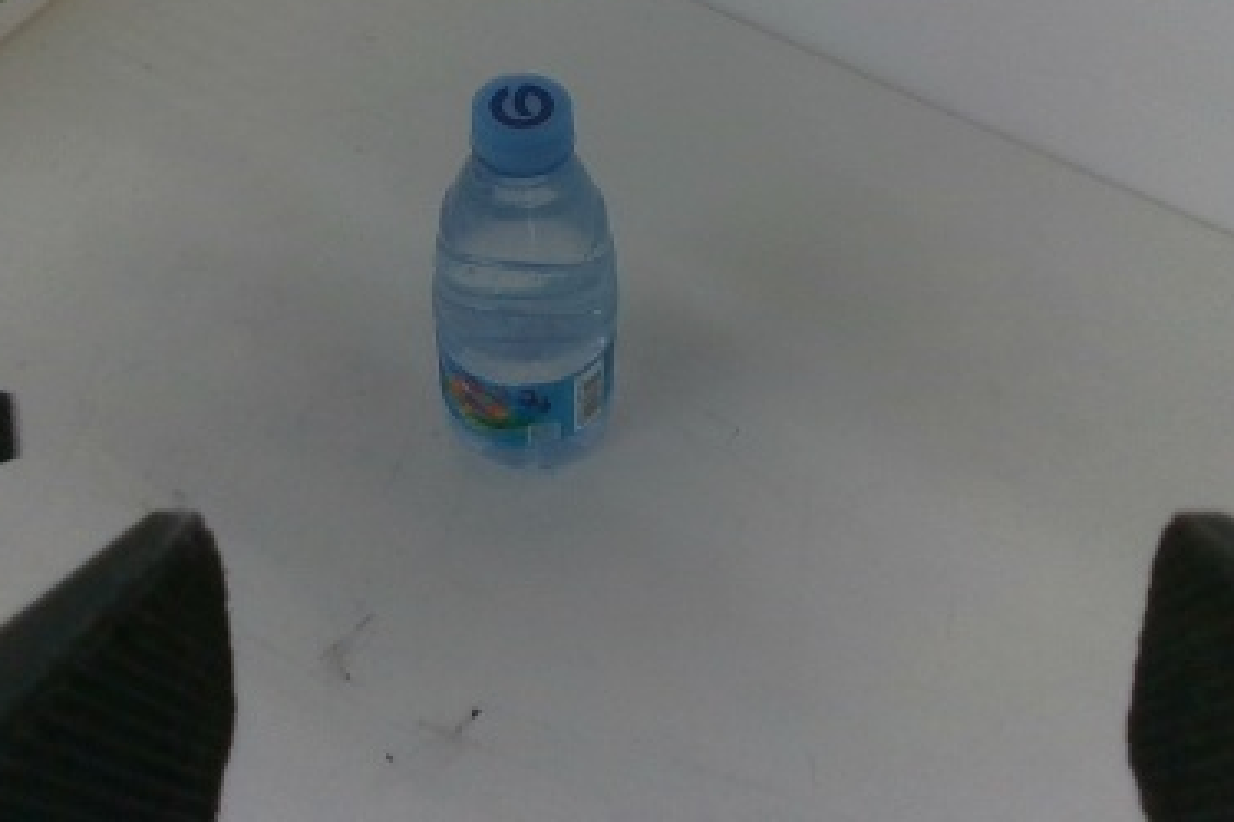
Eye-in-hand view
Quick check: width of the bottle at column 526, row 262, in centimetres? ~5.9 centimetres
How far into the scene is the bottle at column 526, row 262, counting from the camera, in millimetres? ~471 millimetres
